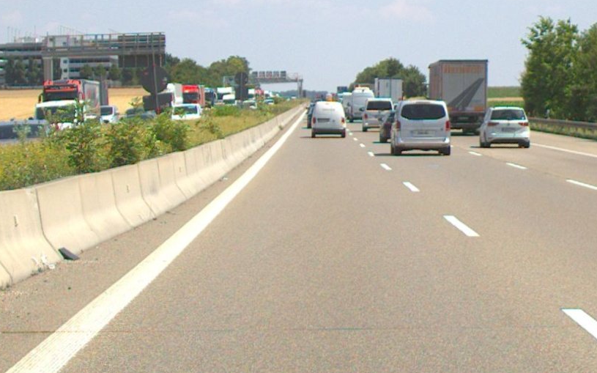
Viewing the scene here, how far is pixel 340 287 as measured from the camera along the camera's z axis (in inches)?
860

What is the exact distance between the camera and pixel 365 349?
1631 centimetres

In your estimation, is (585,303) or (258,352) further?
(585,303)

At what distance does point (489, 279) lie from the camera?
23.0 metres

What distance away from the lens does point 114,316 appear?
18.7m

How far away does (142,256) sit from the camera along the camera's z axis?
86.9ft

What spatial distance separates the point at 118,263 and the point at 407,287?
14.1 ft

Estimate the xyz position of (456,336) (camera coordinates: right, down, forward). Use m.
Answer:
(1.08, 1.03, 17.24)

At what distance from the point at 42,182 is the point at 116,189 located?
294cm

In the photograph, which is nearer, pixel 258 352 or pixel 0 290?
pixel 258 352

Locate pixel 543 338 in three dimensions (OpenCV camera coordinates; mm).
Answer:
(1674, 1029, 17156)

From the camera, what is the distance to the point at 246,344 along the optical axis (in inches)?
658

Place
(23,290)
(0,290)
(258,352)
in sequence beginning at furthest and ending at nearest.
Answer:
(23,290), (0,290), (258,352)

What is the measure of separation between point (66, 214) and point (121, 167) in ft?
20.0

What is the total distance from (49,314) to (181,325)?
1166 mm

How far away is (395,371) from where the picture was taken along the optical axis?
49.1 ft

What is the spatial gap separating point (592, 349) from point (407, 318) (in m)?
2.53

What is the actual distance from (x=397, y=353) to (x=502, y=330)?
1.86 m

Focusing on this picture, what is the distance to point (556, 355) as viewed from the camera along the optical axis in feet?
52.5

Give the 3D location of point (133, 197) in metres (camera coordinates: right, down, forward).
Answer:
(-2.09, 0.14, 31.92)

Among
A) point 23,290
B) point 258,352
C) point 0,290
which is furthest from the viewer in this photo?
point 23,290

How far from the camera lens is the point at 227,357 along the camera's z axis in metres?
15.7
